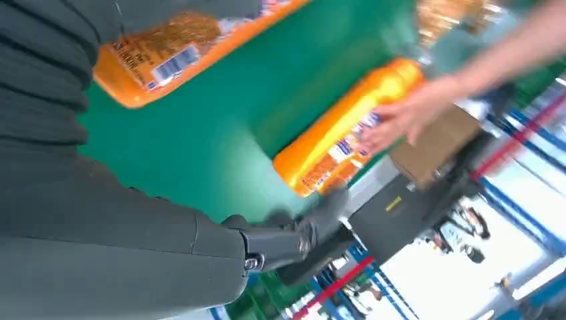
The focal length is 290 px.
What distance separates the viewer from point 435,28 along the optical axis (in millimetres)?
471

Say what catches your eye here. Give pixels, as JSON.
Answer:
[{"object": "orange bottle", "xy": [173, 54]}]
